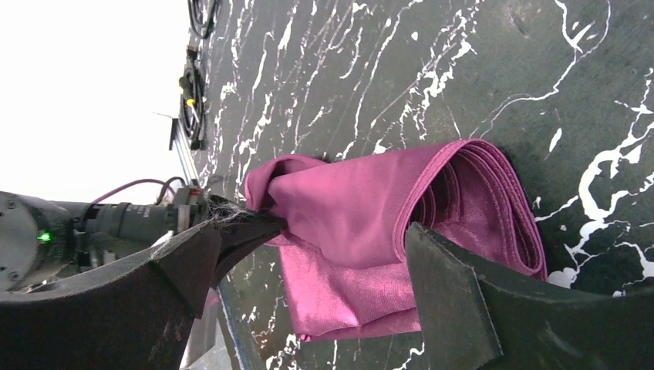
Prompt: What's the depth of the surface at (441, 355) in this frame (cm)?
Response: Approx. 10.3 centimeters

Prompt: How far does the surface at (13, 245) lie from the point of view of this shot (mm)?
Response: Approx. 167 millimeters

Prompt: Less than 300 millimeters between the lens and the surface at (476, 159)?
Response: Yes

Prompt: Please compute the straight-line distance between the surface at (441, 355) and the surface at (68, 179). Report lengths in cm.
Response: Approx. 89.5 centimeters

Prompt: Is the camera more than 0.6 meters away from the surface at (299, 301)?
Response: No

